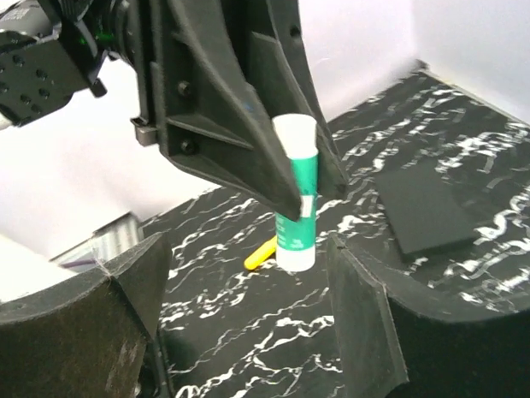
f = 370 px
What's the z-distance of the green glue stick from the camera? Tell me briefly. I'd say 6.8 in.
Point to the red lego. I can't find the red lego in this picture.
